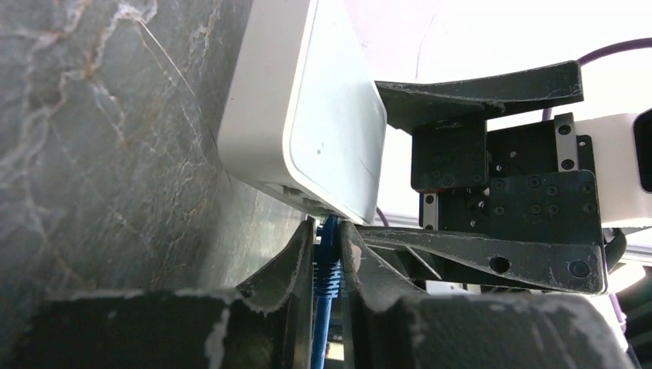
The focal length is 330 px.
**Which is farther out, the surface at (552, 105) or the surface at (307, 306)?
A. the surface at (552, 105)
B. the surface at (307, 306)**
A

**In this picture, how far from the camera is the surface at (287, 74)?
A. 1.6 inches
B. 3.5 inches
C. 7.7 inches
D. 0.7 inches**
B

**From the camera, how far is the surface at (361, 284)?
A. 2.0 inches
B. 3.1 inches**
B

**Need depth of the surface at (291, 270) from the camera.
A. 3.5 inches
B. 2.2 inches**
A

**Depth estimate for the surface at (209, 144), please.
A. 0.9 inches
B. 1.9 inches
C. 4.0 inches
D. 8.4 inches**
C

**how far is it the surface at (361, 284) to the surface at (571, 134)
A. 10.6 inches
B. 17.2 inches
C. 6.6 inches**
C

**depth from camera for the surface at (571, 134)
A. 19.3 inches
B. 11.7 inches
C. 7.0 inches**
C

